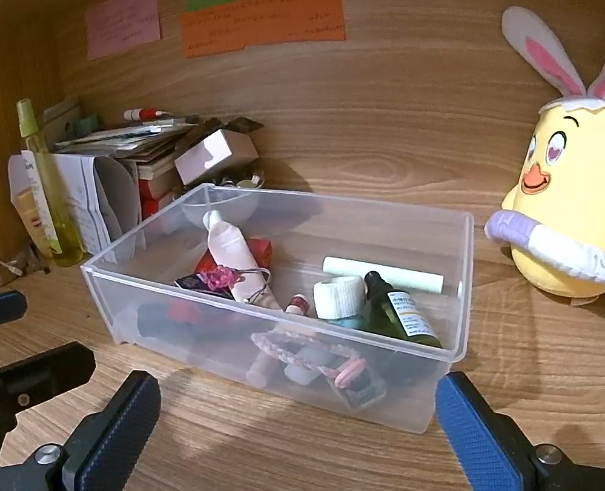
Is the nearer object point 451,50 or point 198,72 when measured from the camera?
point 451,50

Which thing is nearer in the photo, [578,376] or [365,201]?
[578,376]

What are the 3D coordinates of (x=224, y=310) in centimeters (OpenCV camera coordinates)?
(-4.3, 3.5, 20.1)

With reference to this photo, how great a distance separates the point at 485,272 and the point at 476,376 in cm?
13.8

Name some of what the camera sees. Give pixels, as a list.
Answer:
- clear bin (277, 299)

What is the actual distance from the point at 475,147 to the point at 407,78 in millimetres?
105

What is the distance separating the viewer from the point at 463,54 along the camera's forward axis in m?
0.328

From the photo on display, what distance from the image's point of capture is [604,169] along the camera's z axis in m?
0.207

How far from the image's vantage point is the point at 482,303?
29.4 cm

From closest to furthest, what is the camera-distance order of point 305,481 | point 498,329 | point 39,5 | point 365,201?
1. point 305,481
2. point 498,329
3. point 365,201
4. point 39,5

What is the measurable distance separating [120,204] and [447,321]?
0.356 meters

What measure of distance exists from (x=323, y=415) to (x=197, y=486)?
8.9 cm

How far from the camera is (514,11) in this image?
0.271 m

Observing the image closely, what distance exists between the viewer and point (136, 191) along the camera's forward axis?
0.405 meters

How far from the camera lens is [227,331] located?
0.689 feet

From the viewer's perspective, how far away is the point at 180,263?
34.2cm

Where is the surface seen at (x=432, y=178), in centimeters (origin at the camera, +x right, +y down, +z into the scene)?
(14.8, -7.9, 40.6)

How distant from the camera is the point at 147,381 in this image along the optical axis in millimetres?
101
